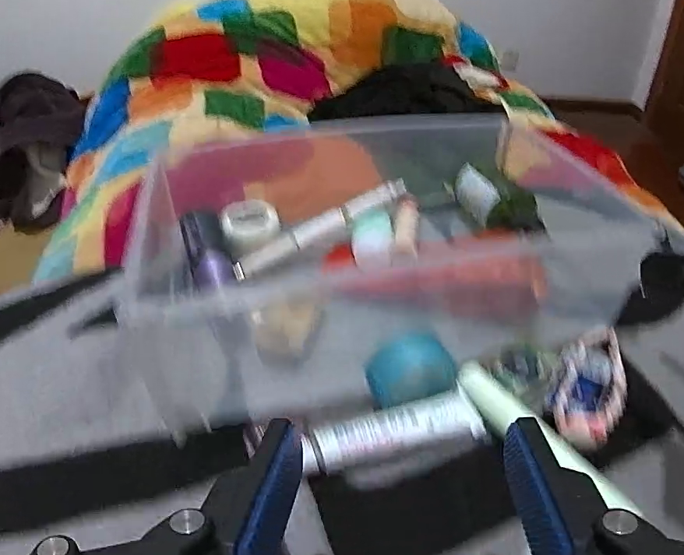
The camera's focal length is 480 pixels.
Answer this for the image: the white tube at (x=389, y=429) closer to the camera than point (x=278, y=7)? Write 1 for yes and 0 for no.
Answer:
1
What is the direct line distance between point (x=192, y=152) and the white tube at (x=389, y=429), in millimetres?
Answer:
Close to 203 mm.
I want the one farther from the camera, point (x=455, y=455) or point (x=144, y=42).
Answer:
Probably point (x=144, y=42).
